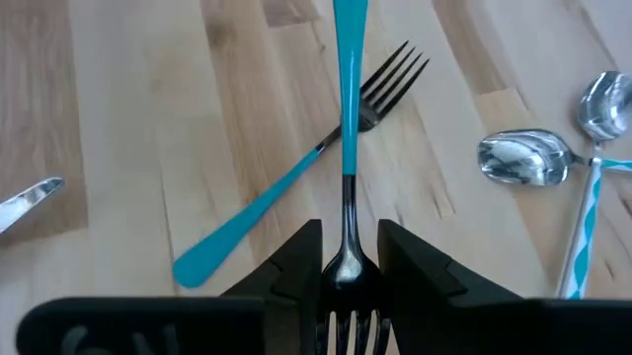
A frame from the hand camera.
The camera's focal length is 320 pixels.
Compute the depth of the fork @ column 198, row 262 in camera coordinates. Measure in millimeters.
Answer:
Somewhere near 184 millimeters.
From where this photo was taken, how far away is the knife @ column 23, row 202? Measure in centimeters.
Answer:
It's roughly 16.7 centimeters from the lens.
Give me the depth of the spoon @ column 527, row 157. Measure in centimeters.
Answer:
21.2 centimeters, roughly.
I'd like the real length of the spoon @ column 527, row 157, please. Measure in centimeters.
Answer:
It measures roughly 7.4 centimeters.
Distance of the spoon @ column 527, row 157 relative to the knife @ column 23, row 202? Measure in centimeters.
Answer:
My estimate is 29.8 centimeters.
